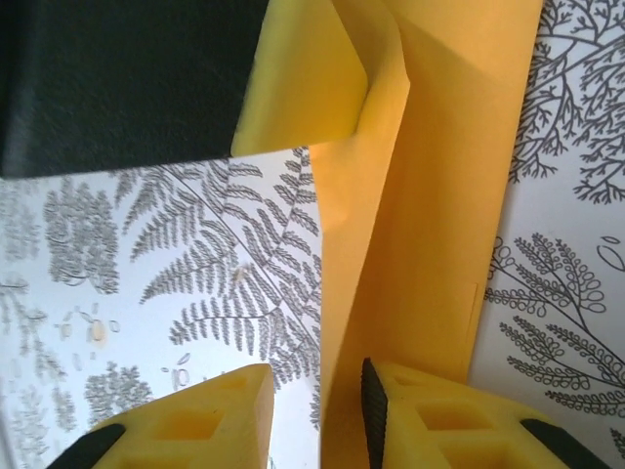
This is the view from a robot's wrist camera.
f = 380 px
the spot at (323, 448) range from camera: 96 mm
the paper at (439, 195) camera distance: 89 mm
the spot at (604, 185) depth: 76 mm
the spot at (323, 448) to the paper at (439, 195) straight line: 69 mm
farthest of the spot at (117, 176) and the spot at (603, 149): the spot at (117, 176)
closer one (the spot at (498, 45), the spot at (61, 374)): the spot at (498, 45)
